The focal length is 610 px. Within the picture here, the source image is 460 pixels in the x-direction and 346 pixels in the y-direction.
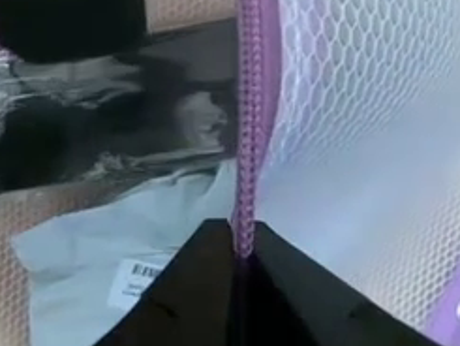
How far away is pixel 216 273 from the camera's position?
81 mm

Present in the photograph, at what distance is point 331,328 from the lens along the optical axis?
0.223ft

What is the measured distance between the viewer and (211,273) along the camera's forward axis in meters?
0.080

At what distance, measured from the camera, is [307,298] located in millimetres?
75

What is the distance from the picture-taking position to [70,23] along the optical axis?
0.152 metres

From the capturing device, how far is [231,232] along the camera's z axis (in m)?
0.098

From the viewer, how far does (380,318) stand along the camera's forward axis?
0.071m

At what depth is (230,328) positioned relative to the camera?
7.5 cm
